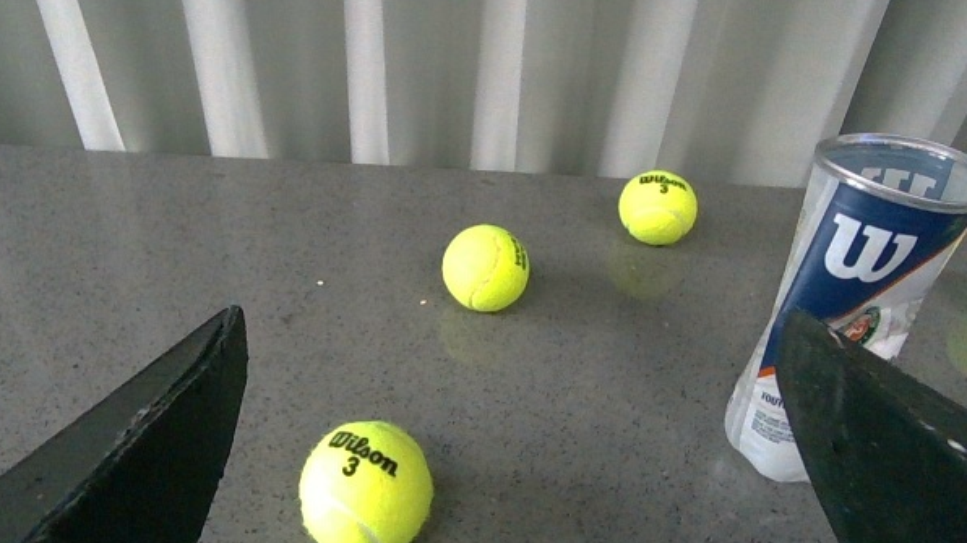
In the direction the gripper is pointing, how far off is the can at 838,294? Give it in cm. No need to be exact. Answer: 17 centimeters
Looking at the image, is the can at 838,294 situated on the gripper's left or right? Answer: right
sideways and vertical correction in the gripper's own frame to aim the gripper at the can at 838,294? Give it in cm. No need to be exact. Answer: 18 centimeters right / 13 centimeters down
